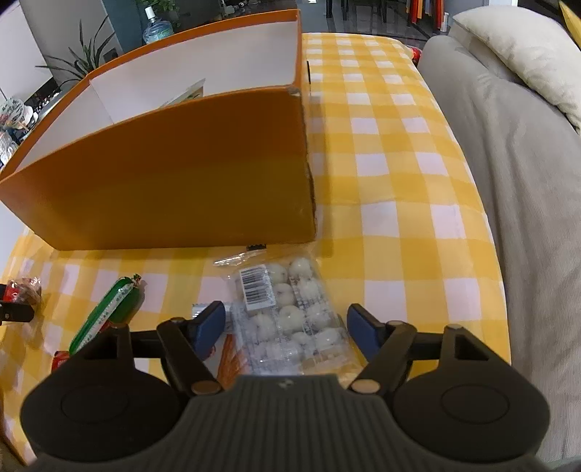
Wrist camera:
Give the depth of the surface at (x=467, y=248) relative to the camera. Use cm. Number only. 16.8
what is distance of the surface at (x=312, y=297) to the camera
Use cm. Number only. 13.8
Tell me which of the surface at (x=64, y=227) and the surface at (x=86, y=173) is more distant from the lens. surface at (x=64, y=227)
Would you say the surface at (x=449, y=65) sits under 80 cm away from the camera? yep
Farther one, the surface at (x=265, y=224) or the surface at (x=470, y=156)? surface at (x=470, y=156)
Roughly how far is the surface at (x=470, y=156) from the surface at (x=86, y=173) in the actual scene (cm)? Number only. 55.0
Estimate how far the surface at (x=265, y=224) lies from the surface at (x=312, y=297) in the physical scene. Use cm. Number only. 5.9
